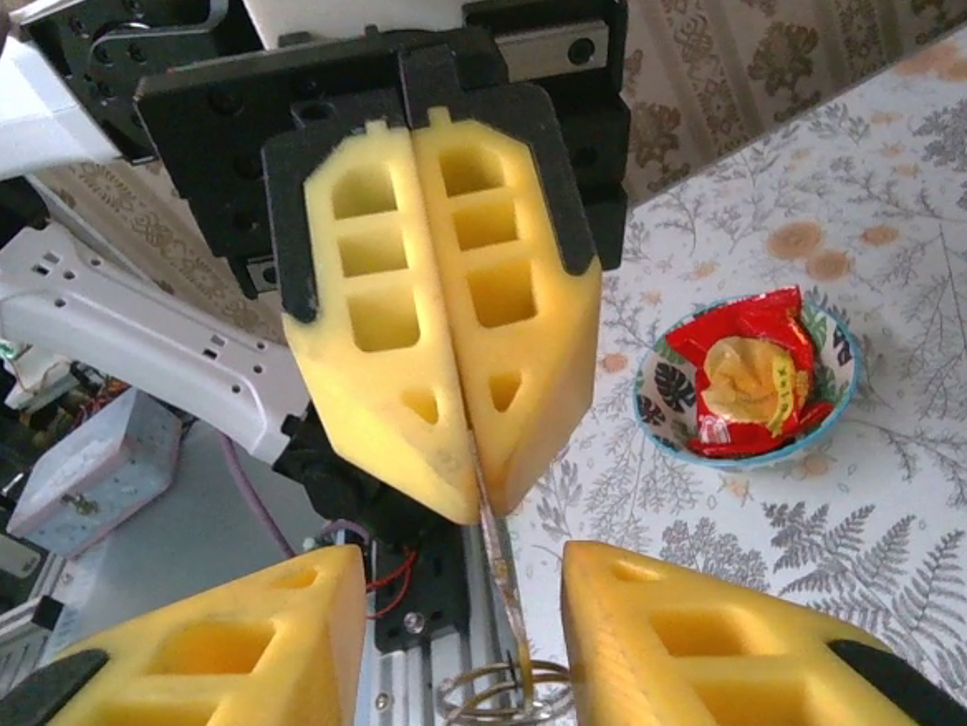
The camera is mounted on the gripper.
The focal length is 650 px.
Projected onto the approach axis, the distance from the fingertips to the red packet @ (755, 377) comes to 0.262 metres.
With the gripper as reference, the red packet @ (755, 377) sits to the right.
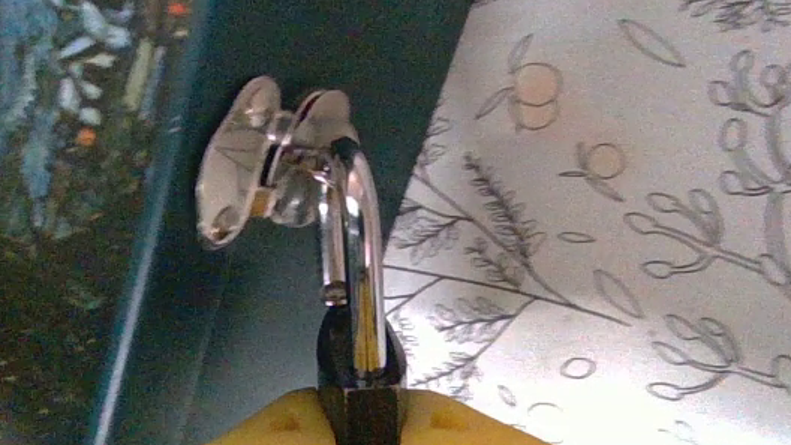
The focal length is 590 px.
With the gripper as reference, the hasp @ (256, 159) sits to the left.
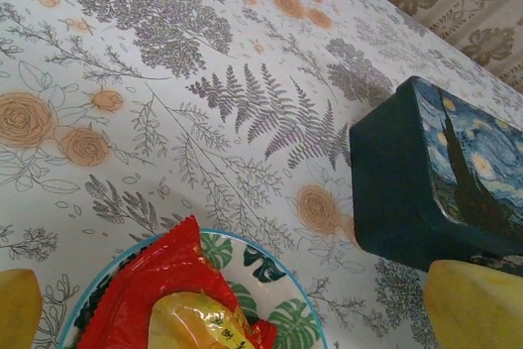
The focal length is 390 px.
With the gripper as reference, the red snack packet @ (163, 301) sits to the left.
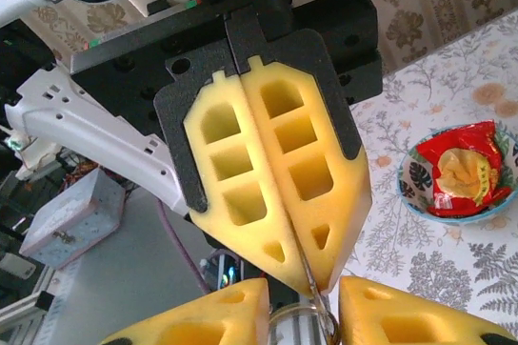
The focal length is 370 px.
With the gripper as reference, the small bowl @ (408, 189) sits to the right.
